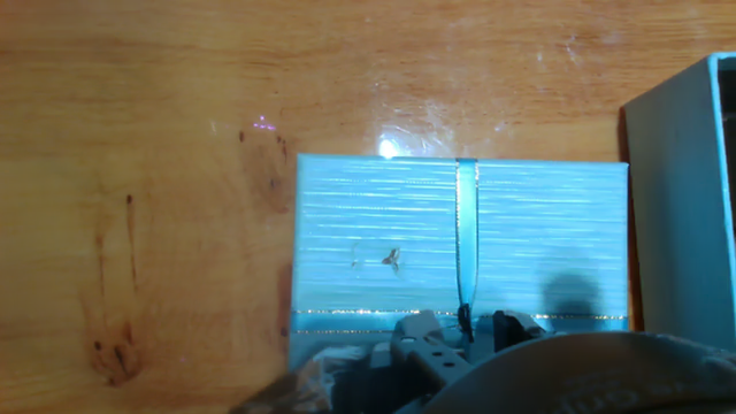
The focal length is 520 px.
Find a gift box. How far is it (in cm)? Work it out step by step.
Position in the image: (430, 234)
Edge pixels: (294, 261), (626, 261)
Size in the image = 626 - 294 = 332 px
Actual size ≈ 14.8 cm
Distance = focal length * actual size / size in the image = 520 * 14.8 / 332 = 23.2 cm
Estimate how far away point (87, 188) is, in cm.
27.0
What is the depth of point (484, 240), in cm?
23.4
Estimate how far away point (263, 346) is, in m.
0.264
